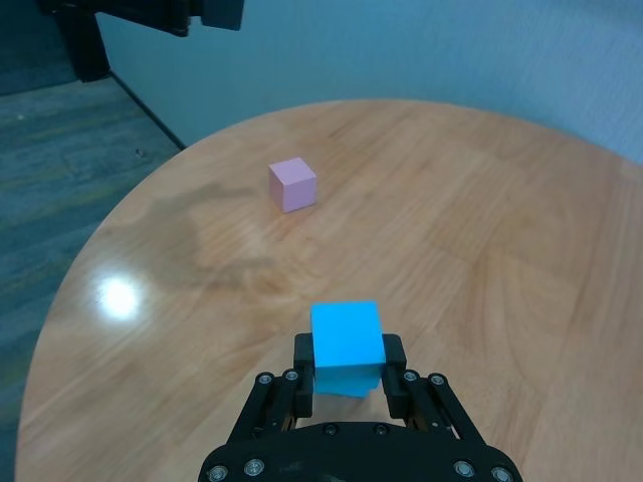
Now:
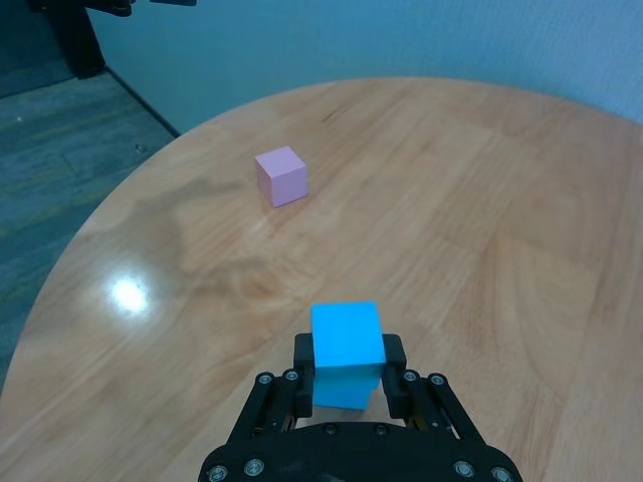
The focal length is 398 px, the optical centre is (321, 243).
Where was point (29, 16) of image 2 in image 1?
[38, 18]
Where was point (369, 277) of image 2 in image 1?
[370, 280]
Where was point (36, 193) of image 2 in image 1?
[33, 191]
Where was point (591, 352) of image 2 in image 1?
[569, 357]
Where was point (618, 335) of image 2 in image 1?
[594, 343]
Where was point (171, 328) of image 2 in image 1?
[187, 318]
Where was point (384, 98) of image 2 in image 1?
[387, 118]
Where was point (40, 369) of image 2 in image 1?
[65, 348]
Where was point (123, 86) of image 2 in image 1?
[126, 92]
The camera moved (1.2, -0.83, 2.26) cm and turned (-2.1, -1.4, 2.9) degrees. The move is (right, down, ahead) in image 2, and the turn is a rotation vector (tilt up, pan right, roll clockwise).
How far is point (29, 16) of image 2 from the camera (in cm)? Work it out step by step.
Same point in image 1: (38, 18)
Lens distortion: small
Without the rotation = (38, 18) rotated by (2.1, 1.4, -2.9) degrees = (35, 17)
Shift in x = 35 - 29 = 6 px, too small to triangulate
Estimated depth: about 168.9 cm
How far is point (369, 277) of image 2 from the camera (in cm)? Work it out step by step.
Same point in image 1: (370, 280)
Lens distortion: small
Without the rotation = (370, 280) rotated by (2.1, 1.4, -2.9) degrees = (381, 263)
Shift in y = 263 - 277 = -14 px
Pixels from centre = 263 - 243 = 20 px
Depth = (focal length * move down - pixels from centre * move ahead) / shift = (398 * (-0.83) - 20 * 2.26) / (-14) = (-330.34 - 45.2) / (-14) = -375.54 / (-14) = 26.8 cm
